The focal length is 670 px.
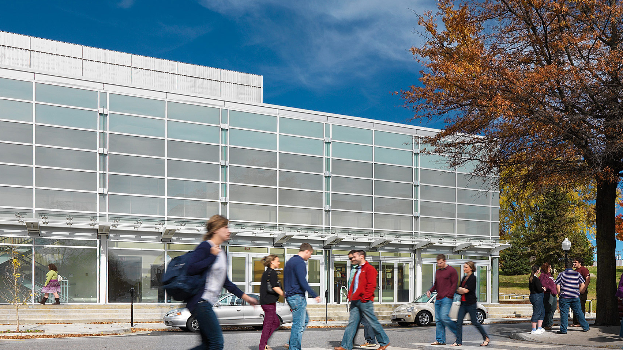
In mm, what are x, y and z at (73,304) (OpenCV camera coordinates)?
(-9610, 5241, 27871)

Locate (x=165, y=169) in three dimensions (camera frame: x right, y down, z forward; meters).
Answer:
(-6.71, -0.25, 31.31)

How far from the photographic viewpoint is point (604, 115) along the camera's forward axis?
16.9 metres

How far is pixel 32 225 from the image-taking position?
2803 centimetres

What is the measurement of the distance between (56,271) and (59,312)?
2.73m

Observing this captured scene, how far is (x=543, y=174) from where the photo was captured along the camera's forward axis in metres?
18.2

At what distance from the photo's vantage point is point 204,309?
6.72 m

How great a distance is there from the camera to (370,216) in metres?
35.3

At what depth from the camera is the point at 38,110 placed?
29362mm

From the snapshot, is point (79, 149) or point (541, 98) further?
point (79, 149)

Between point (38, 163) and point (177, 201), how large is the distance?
6.11m

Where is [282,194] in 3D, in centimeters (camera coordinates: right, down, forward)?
(-142, 97, 3350)

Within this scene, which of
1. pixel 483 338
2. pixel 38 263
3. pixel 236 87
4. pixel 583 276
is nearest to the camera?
pixel 483 338

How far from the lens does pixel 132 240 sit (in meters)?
30.2

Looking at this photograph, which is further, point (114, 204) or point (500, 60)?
point (114, 204)

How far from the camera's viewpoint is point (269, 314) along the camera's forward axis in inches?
433

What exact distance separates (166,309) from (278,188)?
8541 mm

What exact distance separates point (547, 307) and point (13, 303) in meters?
20.3

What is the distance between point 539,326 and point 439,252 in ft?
65.9

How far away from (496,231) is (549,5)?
75.4ft

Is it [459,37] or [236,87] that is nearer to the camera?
[459,37]

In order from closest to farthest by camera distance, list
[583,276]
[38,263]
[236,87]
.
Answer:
[583,276] < [38,263] < [236,87]

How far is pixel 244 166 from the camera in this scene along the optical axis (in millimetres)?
32892
